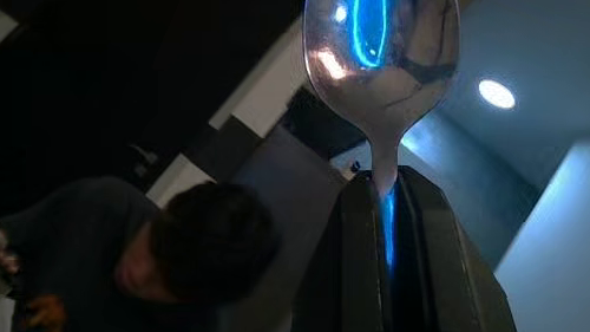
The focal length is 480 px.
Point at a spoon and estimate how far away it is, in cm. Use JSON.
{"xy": [380, 8], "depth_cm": 12.3}
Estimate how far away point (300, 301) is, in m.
0.073
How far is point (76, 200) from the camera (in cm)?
89.5
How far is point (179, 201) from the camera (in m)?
0.817
